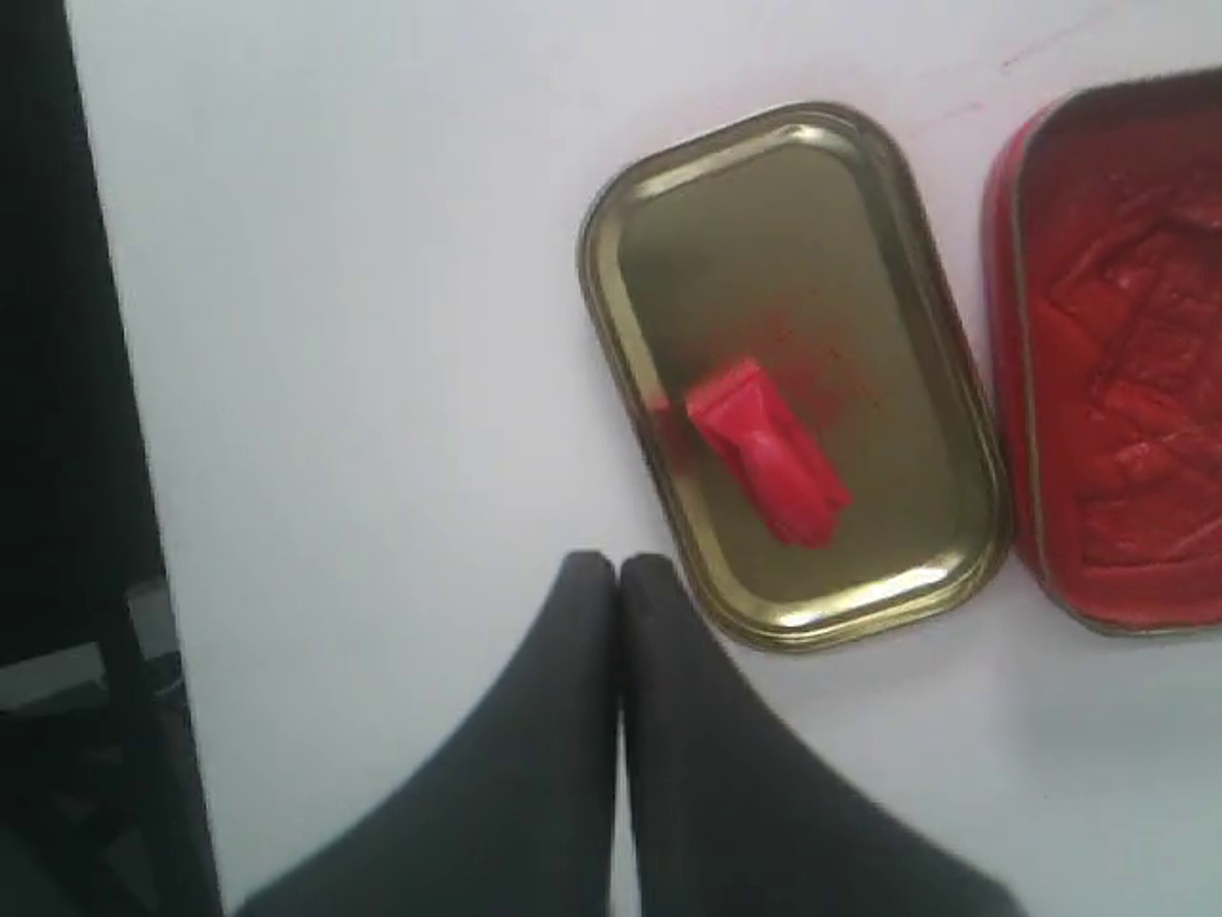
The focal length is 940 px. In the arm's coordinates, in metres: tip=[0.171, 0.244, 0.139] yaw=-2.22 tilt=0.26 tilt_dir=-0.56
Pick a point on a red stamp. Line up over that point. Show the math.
Red stamp: at (768, 457)
Where the gripper would land: (610, 476)
Error right in the picture ≈ 0.041 m
Error up in the picture ≈ 0.009 m
Picture right, in the arm's axes = (cos(yaw), sin(yaw)) = (cos(-2.22), sin(-2.22)) = (-0.605, -0.797)
Picture up, in the arm's axes = (-sin(yaw), cos(yaw)) = (0.797, -0.605)
Move = error right × picture right + error up × picture up = 0.041 × (-0.605, -0.797) + 0.009 × (0.797, -0.605) = (-0.018, -0.038) m
New position = tip + move = (0.171, 0.244) + (-0.018, -0.038) = (0.153, 0.206) m
Distance to move = √((-0.018)² + (-0.038)²) = 0.042 m
Already lined up (within 0.02 m)? 0.042 ≥ 0.02, so no
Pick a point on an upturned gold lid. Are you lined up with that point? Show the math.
Upturned gold lid: at (821, 230)
Where the gripper would land: (610, 476)
Error right in the picture ≈ 0.055 m
Error up in the picture ≈ 0.068 m
Picture right, in the arm's axes = (cos(yaw), sin(yaw)) = (cos(-2.22), sin(-2.22)) = (-0.605, -0.797)
Picture up, in the arm's axes = (-sin(yaw), cos(yaw)) = (0.797, -0.605)
Move = error right × picture right + error up × picture up = 0.055 × (-0.605, -0.797) + 0.068 × (0.797, -0.605) = (0.021, -0.085) m
New position = tip + move = (0.171, 0.244) + (0.021, -0.085) = (0.192, 0.159) m
Distance to move = √(0.021² + (-0.085)²) = 0.088 m
Lined up (within 0.02 m)? 0.088 ≥ 0.02, so no
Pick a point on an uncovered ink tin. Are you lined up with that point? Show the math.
Uncovered ink tin: at (1127, 383)
Where the gripper would land: (610, 476)
Error right in the picture ≈ 0.134 m
Error up in the picture ≈ 0.029 m
Picture right, in the arm's axes = (cos(yaw), sin(yaw)) = (cos(-2.22), sin(-2.22)) = (-0.605, -0.797)
Picture up, in the arm's axes = (-sin(yaw), cos(yaw)) = (0.797, -0.605)
Move = error right × picture right + error up × picture up = 0.134 × (-0.605, -0.797) + 0.029 × (0.797, -0.605) = (-0.058, -0.124) m
New position = tip + move = (0.171, 0.244) + (-0.058, -0.124) = (0.113, 0.120) m
Distance to move = √((-0.058)² + (-0.124)²) = 0.137 m
Lined up (within 0.02 m)? 0.137 ≥ 0.02, so no
